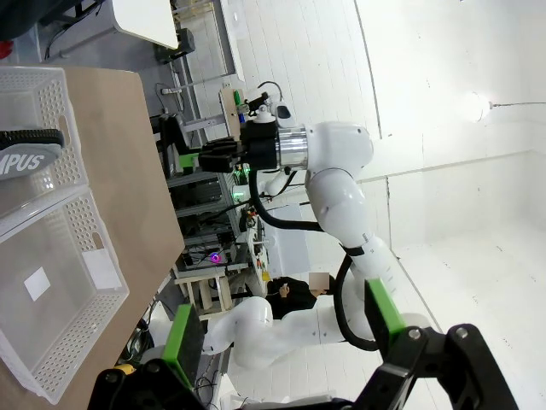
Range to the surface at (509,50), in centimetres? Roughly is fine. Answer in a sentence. From the lens, the surface at (509,50) is about 294cm away.
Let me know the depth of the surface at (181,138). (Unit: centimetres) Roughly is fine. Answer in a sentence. The scene depth at the surface at (181,138) is 53cm.
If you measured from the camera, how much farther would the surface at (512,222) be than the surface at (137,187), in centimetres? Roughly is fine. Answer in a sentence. The surface at (512,222) is more remote from the camera than the surface at (137,187) by 314cm.
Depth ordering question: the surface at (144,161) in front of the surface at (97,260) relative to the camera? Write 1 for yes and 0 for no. 0
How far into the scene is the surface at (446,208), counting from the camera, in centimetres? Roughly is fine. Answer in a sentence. The image puts the surface at (446,208) at a depth of 402cm.
